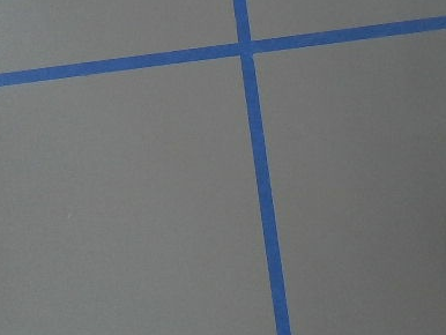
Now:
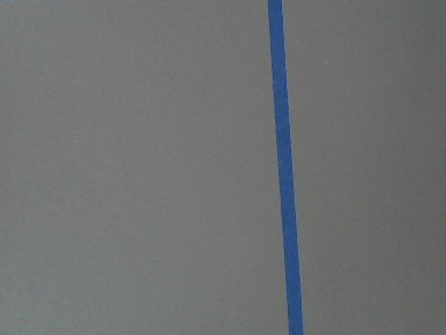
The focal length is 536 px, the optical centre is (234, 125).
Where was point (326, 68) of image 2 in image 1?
[301, 131]
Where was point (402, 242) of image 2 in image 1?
[387, 292]
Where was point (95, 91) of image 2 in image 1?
[86, 167]
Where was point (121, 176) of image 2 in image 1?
[115, 245]
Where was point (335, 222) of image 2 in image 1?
[321, 277]
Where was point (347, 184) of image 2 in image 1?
[329, 239]
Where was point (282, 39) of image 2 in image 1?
[258, 107]
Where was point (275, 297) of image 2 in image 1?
out of view
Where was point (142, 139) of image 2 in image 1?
[133, 209]
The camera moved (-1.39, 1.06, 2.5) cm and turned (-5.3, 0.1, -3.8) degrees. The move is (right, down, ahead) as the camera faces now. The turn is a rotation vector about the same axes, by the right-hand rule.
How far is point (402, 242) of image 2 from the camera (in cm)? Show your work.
Match in image 1: (387, 292)
Lens distortion: small
Without the rotation = (387, 292) rotated by (5.3, -0.1, 3.8) degrees = (373, 248)
Shift in x = 373 − 402 = -29 px
Pixels from centre = 373 − 234 = 139 px
Depth = (focal length × move right − pixels from centre × move ahead) / shift = (536 × (-1.39) − 139 × 2.5) / (-29) = (-745.04 − 347.5) / (-29) = -1092.54 / (-29) = 37.7 cm
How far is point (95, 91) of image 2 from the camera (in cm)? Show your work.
Match in image 1: (86, 167)
Lens distortion: small
Without the rotation = (86, 167) rotated by (5.3, -0.1, 3.8) degrees = (84, 107)
Shift in y = 107 − 91 = 16 px
Pixels from centre = 107 − 125 = -18 px
Depth = (focal length × move down − pixels from centre × move ahead) / shift = (536 × 1.06 − (-18) × 2.5) / 16 = (568.16 − (-45)) / 16 = 613.16 / 16 = 38.3 cm
